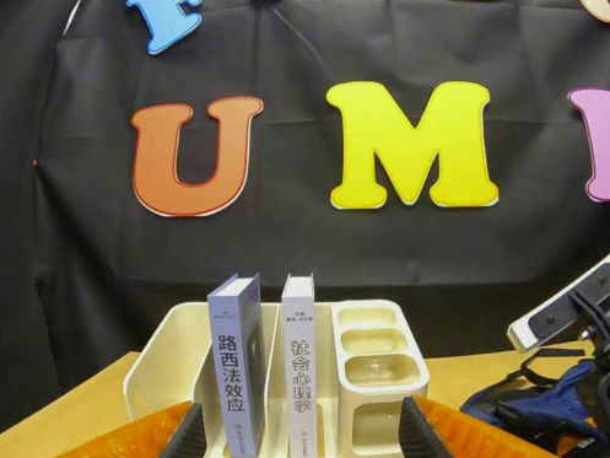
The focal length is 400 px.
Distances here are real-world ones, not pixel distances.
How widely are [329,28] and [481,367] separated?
0.83 meters

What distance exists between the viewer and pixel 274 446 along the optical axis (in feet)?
1.27

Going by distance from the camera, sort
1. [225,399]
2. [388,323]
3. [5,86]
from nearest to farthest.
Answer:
1. [225,399]
2. [388,323]
3. [5,86]

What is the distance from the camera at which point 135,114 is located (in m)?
0.77

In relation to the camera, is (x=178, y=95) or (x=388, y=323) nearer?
(x=388, y=323)

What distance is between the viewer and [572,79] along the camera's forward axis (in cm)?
63.7

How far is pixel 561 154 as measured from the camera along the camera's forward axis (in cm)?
65.1

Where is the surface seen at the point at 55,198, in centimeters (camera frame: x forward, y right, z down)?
(77.4, -58.1, -8.7)

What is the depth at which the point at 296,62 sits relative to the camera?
2.430 ft

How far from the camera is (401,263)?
2.307 feet

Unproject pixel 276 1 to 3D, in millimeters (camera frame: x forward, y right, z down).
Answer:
(754, -64, -595)

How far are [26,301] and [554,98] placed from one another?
126.8cm

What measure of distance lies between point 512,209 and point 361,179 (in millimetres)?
301

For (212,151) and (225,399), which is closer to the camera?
(225,399)

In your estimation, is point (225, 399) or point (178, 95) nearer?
point (225, 399)

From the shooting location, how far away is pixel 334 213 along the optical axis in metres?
0.72

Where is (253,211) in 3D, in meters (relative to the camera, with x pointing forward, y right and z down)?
(0.742, -0.099, -0.038)

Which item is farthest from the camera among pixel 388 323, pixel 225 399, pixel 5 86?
pixel 5 86

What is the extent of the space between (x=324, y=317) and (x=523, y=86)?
64.9 centimetres

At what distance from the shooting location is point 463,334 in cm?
70.7

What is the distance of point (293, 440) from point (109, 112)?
0.83 metres

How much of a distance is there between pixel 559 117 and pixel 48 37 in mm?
1257

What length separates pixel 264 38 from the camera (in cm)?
75.5
